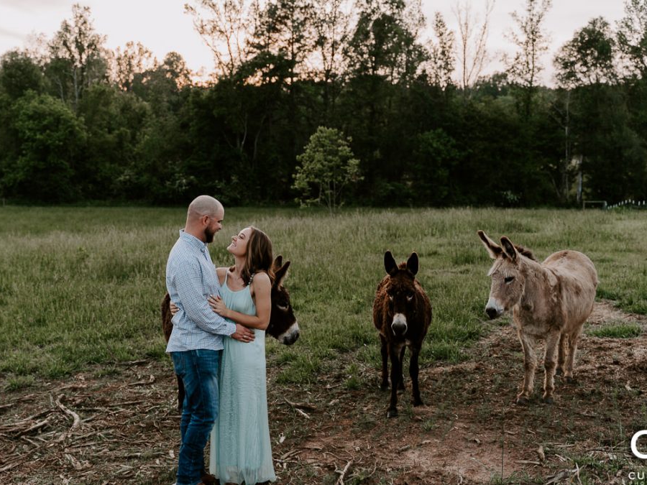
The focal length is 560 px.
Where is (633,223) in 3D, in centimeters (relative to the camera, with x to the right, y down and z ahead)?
(1223, -77, 2224)

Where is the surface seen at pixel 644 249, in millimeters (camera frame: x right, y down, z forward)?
(8813, 197, 15498)

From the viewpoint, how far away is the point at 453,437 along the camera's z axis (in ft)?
18.3

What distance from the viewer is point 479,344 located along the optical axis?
8530 mm

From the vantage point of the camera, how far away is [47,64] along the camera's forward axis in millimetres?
63703

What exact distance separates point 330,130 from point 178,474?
110ft

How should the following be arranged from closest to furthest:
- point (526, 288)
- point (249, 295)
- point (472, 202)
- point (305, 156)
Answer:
point (249, 295) < point (526, 288) < point (305, 156) < point (472, 202)

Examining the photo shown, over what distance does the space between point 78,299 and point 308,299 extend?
4498mm

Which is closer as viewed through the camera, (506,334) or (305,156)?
(506,334)

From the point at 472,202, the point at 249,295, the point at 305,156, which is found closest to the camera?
the point at 249,295

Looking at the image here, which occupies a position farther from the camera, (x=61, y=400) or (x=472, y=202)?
(x=472, y=202)

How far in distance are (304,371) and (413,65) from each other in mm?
45363

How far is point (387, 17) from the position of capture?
4762 centimetres

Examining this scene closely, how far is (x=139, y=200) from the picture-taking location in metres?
50.8

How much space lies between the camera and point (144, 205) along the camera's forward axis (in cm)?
4876

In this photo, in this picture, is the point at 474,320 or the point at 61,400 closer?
the point at 61,400

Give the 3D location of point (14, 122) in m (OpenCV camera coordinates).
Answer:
(-29.80, -11.59, 53.51)

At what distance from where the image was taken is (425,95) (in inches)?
1926

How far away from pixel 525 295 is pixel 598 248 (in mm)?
11080

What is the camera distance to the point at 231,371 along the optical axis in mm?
4664

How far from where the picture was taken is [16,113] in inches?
2124

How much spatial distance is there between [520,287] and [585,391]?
169 cm

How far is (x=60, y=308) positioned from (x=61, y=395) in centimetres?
417
